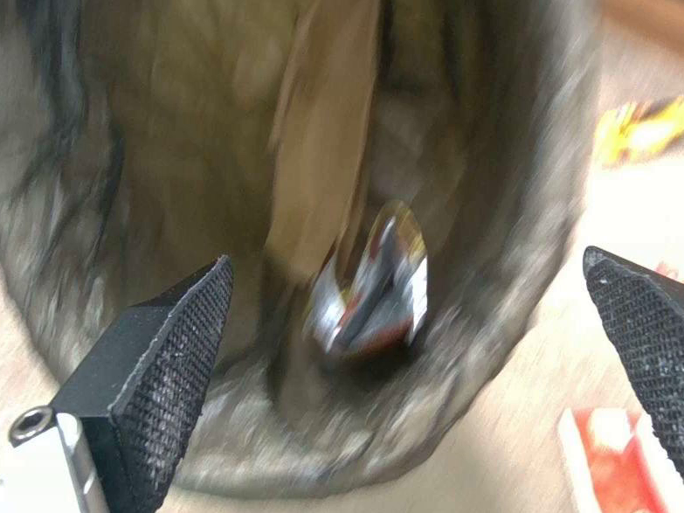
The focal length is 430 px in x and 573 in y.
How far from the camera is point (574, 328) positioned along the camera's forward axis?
0.544m

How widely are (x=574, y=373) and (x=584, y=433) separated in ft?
0.199

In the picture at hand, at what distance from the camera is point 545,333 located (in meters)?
0.544

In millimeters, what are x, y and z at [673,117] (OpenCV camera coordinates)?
(667, -210, 799)

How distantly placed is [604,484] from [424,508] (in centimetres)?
20.2

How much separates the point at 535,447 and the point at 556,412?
1.88 inches

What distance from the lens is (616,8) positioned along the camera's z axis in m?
1.062

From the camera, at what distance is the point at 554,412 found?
1.597 ft

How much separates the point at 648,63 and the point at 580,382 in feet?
2.488

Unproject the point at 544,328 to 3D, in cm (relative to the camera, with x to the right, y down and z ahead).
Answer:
(27.3, 7.3, 55.0)

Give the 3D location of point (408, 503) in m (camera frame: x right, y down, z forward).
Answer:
(0.069, 0.192, 0.433)

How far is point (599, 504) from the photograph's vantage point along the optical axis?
431 mm

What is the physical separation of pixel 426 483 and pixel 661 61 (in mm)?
983

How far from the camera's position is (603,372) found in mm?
507

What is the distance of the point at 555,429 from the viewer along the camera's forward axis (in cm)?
47.5

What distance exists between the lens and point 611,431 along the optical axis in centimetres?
46.8

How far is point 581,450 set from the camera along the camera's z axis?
0.461m
